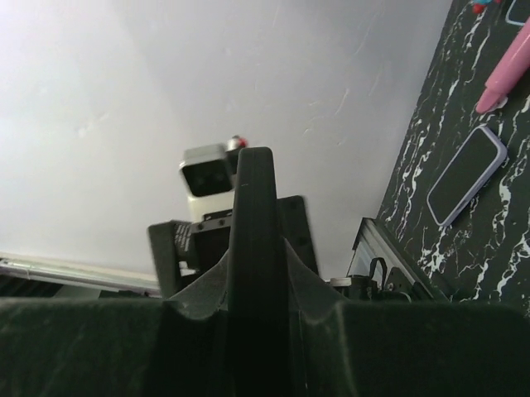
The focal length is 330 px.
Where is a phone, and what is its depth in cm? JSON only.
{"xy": [481, 153], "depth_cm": 44.8}
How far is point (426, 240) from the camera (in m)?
0.559
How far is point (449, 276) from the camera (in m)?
0.487
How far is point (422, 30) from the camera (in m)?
0.671
